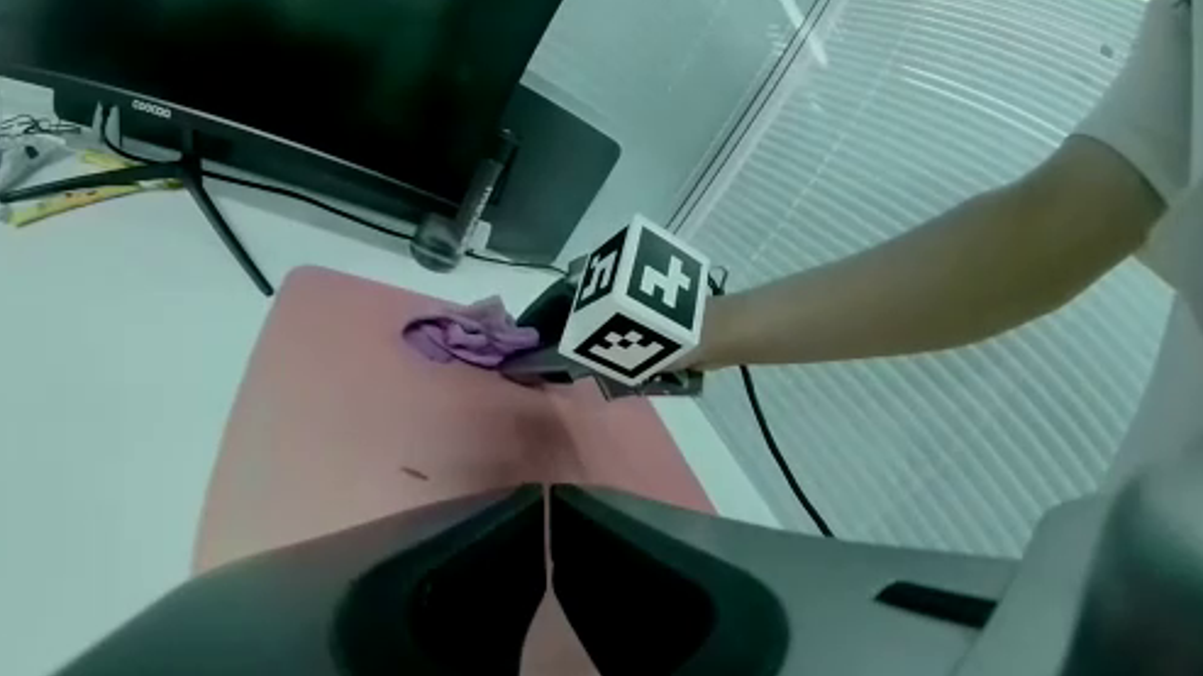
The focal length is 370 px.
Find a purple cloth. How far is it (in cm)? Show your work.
Position in the image: (481, 333)
Edges: (419, 351), (519, 326)
Span in the image = sqrt((519 - 419)**2 + (351 - 326)**2) = 103 px
Actual span ~ 9.8 cm
Depth = focal length * actual span / span in the image = 370 * 9.8 / 103 = 35.2 cm
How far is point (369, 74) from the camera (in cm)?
26.0
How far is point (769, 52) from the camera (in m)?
0.546
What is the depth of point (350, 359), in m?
0.283
